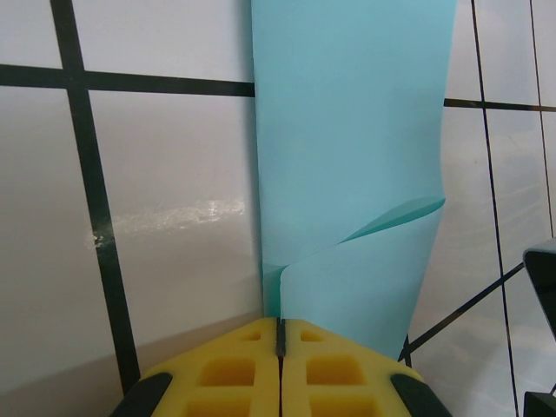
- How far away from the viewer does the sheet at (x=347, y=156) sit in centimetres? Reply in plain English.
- Somewhere near 11.6 cm.
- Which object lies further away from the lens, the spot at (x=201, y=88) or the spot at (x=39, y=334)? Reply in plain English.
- It would be the spot at (x=201, y=88).
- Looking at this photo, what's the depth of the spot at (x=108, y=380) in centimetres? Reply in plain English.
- Approximately 7.1 cm.
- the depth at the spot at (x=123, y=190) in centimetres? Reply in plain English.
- The camera is 7.4 cm from the spot at (x=123, y=190).
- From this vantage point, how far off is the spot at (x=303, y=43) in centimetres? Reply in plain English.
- Roughly 10.6 cm from the viewpoint.
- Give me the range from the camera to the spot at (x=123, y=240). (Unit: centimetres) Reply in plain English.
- Its depth is about 7.4 cm.
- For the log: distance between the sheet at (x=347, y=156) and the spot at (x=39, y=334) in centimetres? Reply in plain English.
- Looks like 9.5 cm.
